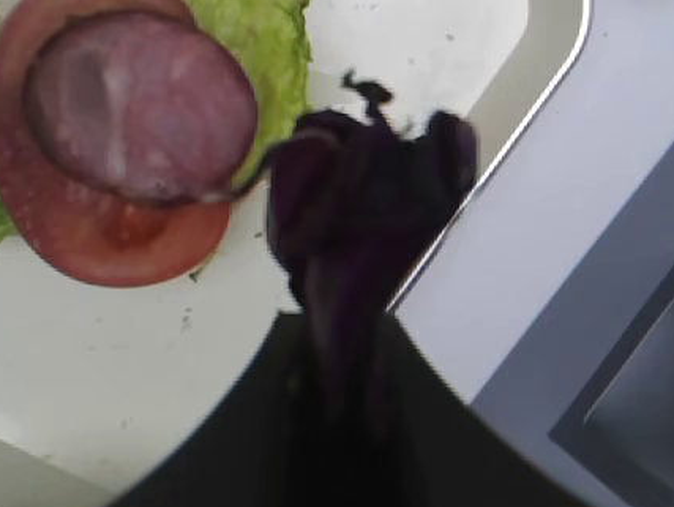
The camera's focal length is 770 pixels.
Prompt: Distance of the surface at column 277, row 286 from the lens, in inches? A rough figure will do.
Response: about 11 in

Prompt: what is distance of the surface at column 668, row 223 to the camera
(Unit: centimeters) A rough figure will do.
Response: about 50 cm

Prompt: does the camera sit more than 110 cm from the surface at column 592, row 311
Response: nope

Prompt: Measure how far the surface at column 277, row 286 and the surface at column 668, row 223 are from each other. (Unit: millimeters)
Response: about 328 mm

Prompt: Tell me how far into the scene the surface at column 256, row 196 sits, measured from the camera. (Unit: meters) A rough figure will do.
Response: about 0.26 m

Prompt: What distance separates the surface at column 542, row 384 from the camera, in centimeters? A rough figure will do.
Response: about 53 cm

